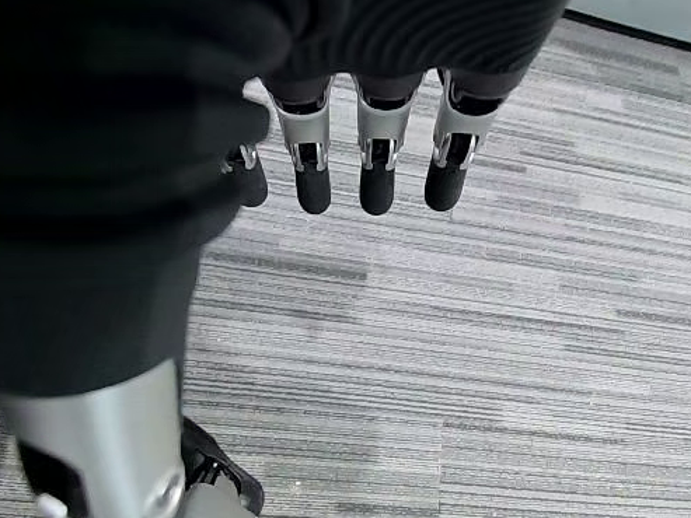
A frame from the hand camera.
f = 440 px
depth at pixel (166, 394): 7.6 cm
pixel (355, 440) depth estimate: 56.5 cm
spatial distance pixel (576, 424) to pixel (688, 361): 22.5 cm
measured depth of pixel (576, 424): 62.1 cm
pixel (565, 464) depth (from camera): 60.0 cm
